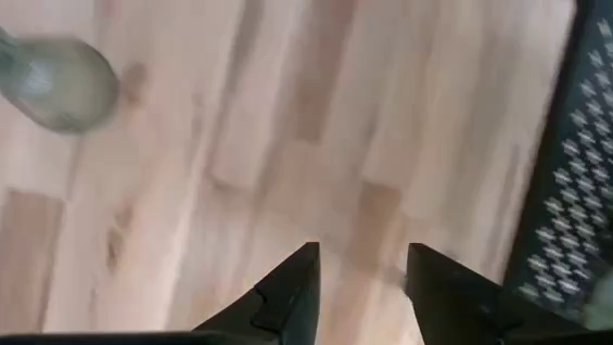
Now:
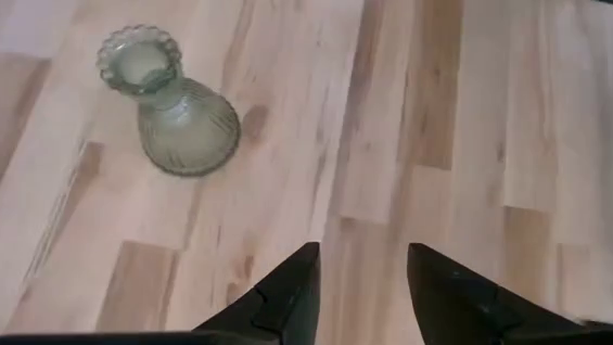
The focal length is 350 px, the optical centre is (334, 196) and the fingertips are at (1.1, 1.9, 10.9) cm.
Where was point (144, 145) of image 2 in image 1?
[13, 102]
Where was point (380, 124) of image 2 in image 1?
[258, 92]
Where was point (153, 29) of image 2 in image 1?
out of view
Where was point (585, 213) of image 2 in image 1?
[433, 191]
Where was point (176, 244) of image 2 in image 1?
[59, 195]
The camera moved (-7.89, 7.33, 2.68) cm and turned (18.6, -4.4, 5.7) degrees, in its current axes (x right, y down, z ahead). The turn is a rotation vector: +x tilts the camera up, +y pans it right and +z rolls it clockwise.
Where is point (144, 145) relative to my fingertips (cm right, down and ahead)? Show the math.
Same point in image 1: (13, 102)
Lens distortion: small
Corrected for the turn = (13, 102) rotated by (-18.6, 4.4, -5.7) degrees = (63, 248)
Shift in y = 248 - 145 = 103 px
Pixels from centre = 248 - 196 = 52 px
Depth = (focal length * move down - pixels from centre * move ahead) / shift = (350 * 7.33 - 52 * 2.68) / 103 = (2565.5 - 139.36) / 103 = 2426.14 / 103 = 23.6 cm
Right of the camera = (x - centre x) * depth / focal length = (144 - 334) * 23.6 / 350 = -12.8 cm
Down from the camera = (y - centre y) * depth / focal length = (145 - 196) * 23.6 / 350 = -3.4 cm
From the fingertips = (right, down, depth) - fingertips = (-12.8, -3.4, 23.6) - (1.1, 1.9, 10.9) = (-13.9, -5.3, 12.7) cm
If I closed now, would that point be between the fingertips? no
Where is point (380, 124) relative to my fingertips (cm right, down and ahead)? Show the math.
Same point in image 1: (258, 92)
Lens distortion: small
Corrected for the turn = (258, 92) rotated by (-18.6, 4.4, -5.7) degrees = (284, 215)
Shift in x = 284 - 380 = -96 px
Pixels from centre = 284 - 334 = -50 px
Depth = (focal length * move right - pixels from centre * move ahead) / shift = (350 * (-7.89) - (-50) * 2.68) / (-96) = (-2761.5 - (-134)) / (-96) = -2627.5 / (-96) = 27.4 cm
Right of the camera = (x - centre x) * depth / focal length = (380 - 334) * 27.4 / 350 = 3.6 cm
Down from the camera = (y - centre y) * depth / focal length = (124 - 196) * 27.4 / 350 = -5.6 cm
From the fingertips = (right, down, depth) - fingertips = (3.6, -5.6, 27.4) - (1.1, 1.9, 10.9) = (2.5, -7.5, 16.5) cm
If I closed now, would that point be between the fingertips? no
